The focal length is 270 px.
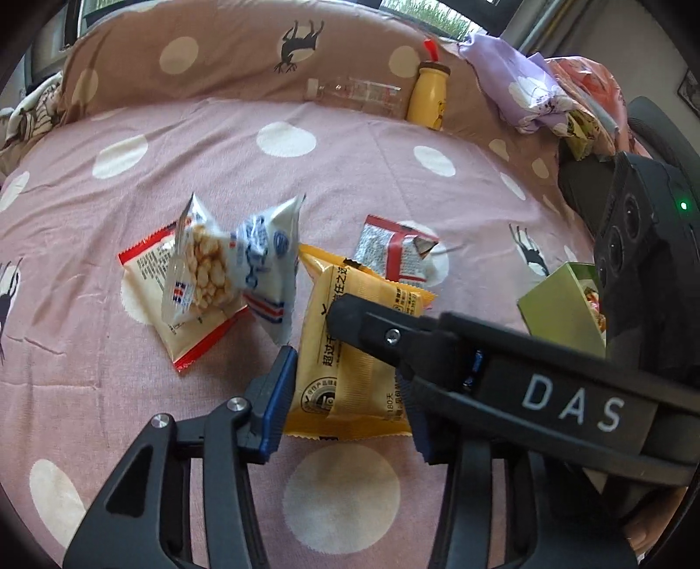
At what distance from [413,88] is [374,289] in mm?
477

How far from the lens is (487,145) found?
510 millimetres

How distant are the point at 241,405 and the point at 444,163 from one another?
385 mm

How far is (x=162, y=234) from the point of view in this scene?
156mm

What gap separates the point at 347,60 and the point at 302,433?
0.510m

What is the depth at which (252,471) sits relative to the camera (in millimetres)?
111

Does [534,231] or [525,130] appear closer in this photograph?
[534,231]

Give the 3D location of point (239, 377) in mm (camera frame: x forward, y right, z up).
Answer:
(137, -63, -51)

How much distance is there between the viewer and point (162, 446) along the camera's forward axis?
0.051m

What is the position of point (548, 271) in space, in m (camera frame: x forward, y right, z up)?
(0.302, 0.277, 0.022)

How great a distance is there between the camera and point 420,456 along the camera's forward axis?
139 mm

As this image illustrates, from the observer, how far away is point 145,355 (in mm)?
122

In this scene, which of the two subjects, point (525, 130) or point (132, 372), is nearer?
point (132, 372)

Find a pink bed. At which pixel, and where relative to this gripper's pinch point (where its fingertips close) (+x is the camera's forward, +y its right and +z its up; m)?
(359, 175), offset (0.131, 0.009, 0.149)

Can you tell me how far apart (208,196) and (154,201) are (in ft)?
0.160

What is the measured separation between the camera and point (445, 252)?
0.241 m

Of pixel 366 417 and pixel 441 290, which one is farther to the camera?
pixel 441 290

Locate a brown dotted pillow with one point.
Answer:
[197,57]

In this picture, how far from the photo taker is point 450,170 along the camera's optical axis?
338 mm
